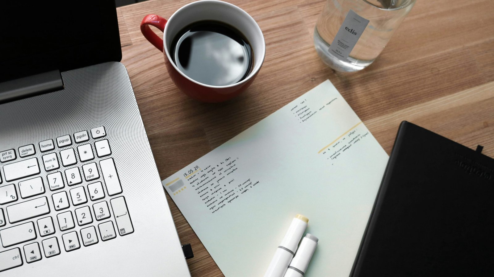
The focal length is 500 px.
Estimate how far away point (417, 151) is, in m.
0.529
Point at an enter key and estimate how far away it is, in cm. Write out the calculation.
Pixel: (122, 216)
Endpoints: (116, 197), (127, 234)
Size in pixels = sqrt((127 - 116)^2 + (234 - 197)^2) = 39 px
Actual size: about 3.3 cm
Distance from the camera = focal length * actual size / size in pixels = 500 * 3.3 / 39 = 42.3 cm
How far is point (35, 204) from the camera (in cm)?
43.3
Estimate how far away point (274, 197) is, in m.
0.506
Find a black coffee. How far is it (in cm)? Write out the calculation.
Pixel: (212, 53)
Endpoints: (172, 43), (253, 64)
Size in pixels = sqrt((253 - 172)^2 + (64 - 43)^2) = 84 px
Actual size: about 8.4 cm
Distance from the camera = focal length * actual size / size in pixels = 500 * 8.4 / 84 = 50.0 cm
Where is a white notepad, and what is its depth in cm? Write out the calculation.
Pixel: (285, 187)
Endpoints: (194, 228), (378, 143)
Size in pixels = sqrt((378 - 194)^2 + (228 - 143)^2) = 203 px
Actual size: about 20.6 cm
Distance from the camera = focal length * actual size / size in pixels = 500 * 20.6 / 203 = 50.7 cm
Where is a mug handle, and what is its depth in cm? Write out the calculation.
Pixel: (149, 32)
Endpoints: (150, 14), (161, 51)
Size in pixels = sqrt((161 - 150)^2 + (51 - 14)^2) = 39 px
Actual size: about 3.7 cm
Distance from the camera = focal length * actual size / size in pixels = 500 * 3.7 / 39 = 47.4 cm
